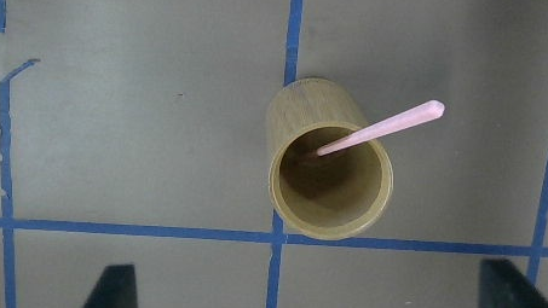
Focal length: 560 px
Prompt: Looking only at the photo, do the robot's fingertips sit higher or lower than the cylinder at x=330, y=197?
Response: Lower

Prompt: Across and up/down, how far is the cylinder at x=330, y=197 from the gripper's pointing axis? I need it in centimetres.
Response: Right 3.9 centimetres, down 6.7 centimetres

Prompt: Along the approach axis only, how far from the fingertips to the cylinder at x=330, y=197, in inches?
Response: 10.2 inches

